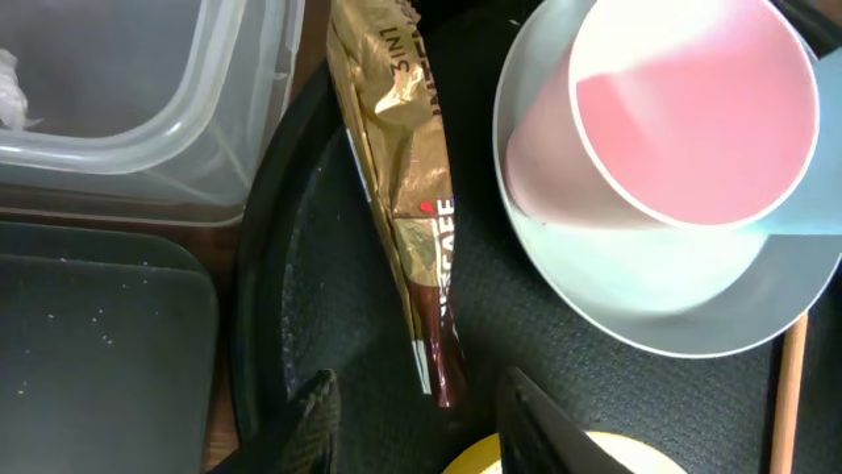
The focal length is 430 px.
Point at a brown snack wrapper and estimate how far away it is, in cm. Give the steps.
Location: (378, 61)
Opposite edges: (371, 208), (451, 189)
Apparent size = √((451 - 371)² + (208 - 189)²) = 82 px
Physical size ≈ 3.2 cm
Distance = focal length · physical size / apparent size = 430 · 3.2 / 82 = 16.8 cm
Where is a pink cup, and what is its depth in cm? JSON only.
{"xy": [597, 175], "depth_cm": 11.5}
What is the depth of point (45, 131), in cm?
16.6
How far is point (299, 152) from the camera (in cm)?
17.2
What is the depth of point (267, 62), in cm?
18.5
